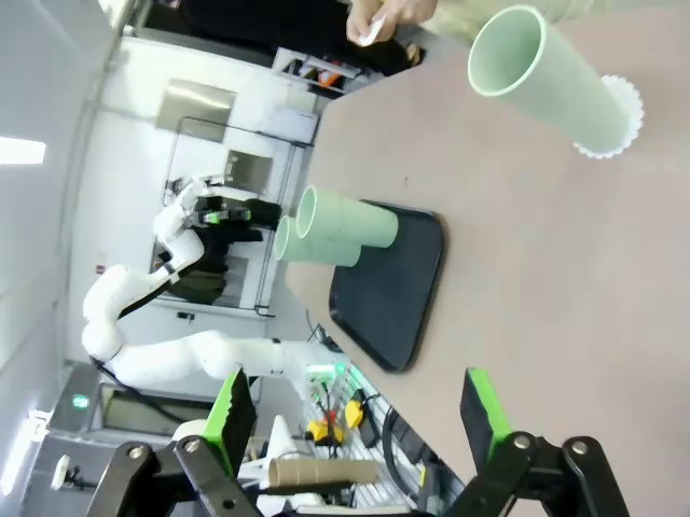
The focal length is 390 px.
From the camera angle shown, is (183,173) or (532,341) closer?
(532,341)

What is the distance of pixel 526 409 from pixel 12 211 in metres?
3.438

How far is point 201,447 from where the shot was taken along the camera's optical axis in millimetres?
92

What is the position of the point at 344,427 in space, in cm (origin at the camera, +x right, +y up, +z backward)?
(-0.8, -44.4, -102.7)

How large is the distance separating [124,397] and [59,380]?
0.869 meters

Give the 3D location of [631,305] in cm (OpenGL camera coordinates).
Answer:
(25.3, -3.4, -28.3)

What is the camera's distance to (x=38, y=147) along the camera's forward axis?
8.004ft

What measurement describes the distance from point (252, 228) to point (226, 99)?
1.490 m

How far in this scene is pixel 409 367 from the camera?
575mm

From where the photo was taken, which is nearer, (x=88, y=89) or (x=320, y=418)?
(x=320, y=418)

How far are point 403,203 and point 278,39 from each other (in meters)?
1.974

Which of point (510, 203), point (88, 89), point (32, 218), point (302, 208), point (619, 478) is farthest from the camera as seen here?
point (88, 89)

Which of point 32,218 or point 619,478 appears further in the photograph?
point 32,218

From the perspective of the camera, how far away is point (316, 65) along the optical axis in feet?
9.550

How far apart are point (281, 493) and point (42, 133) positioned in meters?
3.426

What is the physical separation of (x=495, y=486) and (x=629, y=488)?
30.4 cm

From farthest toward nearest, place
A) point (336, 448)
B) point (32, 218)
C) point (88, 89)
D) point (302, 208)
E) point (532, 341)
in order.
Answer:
point (88, 89) → point (32, 218) → point (336, 448) → point (302, 208) → point (532, 341)

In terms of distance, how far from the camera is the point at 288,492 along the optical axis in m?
0.738

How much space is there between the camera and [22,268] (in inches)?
99.30

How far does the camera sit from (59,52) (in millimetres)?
2267

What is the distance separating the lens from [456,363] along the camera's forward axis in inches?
19.12

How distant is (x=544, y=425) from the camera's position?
1.128ft

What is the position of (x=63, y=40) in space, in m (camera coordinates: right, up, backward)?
(-2.403, 1.921, -2.242)
